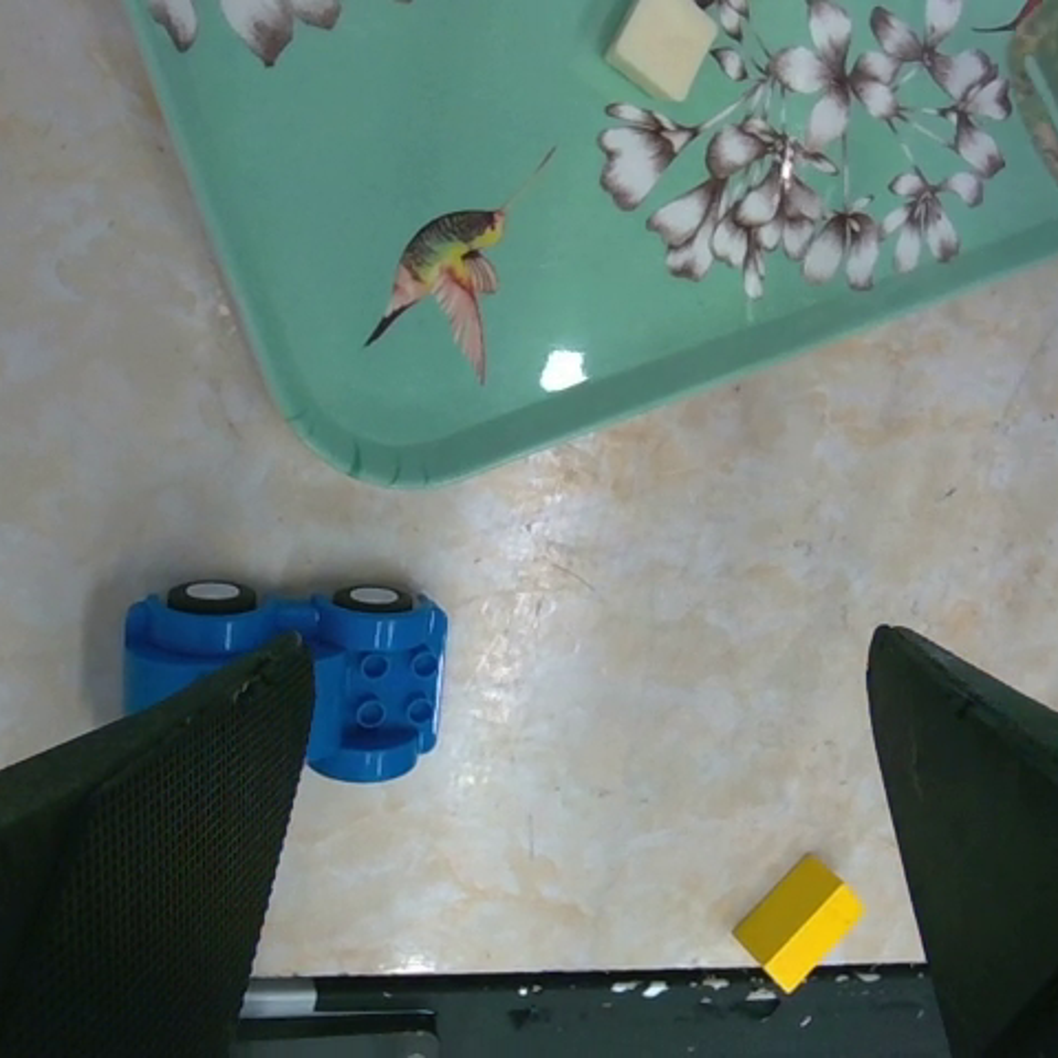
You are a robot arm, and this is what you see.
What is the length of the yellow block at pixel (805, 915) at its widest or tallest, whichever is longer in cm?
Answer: 4.9 cm
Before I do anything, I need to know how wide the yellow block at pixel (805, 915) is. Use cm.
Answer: 3.4 cm
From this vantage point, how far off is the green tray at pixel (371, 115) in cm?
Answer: 27.5 cm
